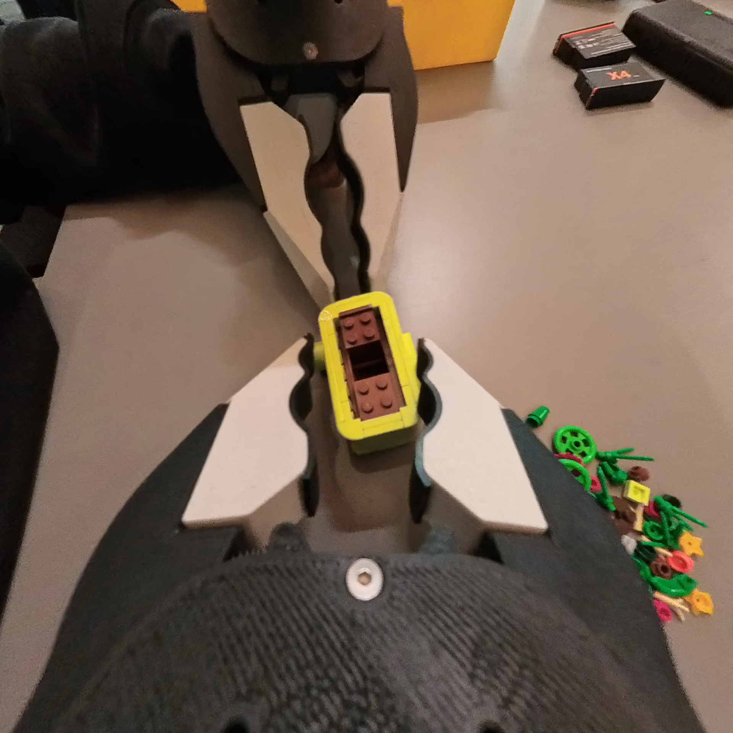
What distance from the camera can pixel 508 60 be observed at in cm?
29.6

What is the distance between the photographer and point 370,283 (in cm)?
15.6

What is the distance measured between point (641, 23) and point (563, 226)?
0.811ft

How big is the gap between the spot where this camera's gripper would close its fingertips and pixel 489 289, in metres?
0.094

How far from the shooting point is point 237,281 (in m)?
0.206

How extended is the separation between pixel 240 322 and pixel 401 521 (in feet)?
0.480

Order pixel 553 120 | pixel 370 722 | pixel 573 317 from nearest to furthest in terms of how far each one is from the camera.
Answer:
pixel 370 722 → pixel 573 317 → pixel 553 120

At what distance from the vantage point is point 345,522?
14.5 cm

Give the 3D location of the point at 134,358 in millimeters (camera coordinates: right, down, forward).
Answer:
(-140, -5, 186)

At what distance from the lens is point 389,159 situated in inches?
5.69

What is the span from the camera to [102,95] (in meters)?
0.197

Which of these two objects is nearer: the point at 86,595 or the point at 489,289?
the point at 86,595

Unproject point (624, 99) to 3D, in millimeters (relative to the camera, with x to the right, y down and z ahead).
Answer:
(214, -222, 256)

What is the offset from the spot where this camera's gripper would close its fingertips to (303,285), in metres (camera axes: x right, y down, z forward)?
(-0.041, -0.039, 0.049)

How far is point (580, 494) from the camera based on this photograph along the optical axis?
67 millimetres

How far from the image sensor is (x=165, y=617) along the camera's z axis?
0.045 meters

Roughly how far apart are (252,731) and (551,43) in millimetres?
492

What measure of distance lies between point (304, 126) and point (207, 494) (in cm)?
14.9

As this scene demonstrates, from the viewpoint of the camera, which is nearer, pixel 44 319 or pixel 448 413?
pixel 448 413

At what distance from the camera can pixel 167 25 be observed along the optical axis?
0.177 meters

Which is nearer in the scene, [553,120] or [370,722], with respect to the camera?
[370,722]

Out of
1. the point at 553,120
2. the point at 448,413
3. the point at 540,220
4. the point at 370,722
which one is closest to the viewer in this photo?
the point at 370,722

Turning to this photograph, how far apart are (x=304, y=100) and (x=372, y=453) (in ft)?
0.576

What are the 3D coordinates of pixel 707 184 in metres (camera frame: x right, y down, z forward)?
(0.242, -0.130, 0.219)

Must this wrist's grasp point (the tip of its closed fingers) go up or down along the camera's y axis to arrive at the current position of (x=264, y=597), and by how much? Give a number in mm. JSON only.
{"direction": "down", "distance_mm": 50}

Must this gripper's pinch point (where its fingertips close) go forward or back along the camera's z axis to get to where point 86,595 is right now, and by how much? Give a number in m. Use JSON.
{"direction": "back", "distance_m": 0.102}

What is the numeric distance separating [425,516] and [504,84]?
0.376m
